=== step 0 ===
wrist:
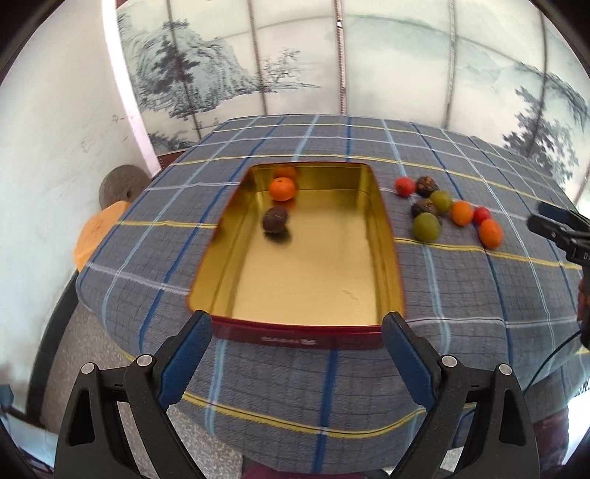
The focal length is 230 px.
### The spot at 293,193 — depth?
32.0 cm.

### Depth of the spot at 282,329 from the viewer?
15.7 cm.

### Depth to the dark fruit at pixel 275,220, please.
26.8 cm.

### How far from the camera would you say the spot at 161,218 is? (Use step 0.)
33.9 cm.

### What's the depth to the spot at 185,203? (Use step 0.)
35.9 cm.

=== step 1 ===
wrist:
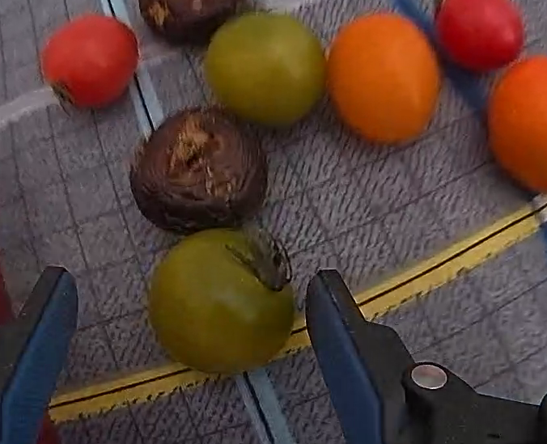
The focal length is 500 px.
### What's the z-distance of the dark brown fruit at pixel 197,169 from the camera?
13.0 cm.

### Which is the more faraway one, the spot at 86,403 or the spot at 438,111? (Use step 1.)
The spot at 438,111.

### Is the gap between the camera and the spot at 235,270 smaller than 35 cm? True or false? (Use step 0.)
True.

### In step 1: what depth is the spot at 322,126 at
15.8 cm.

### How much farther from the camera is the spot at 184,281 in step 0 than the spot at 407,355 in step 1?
16.0 cm.

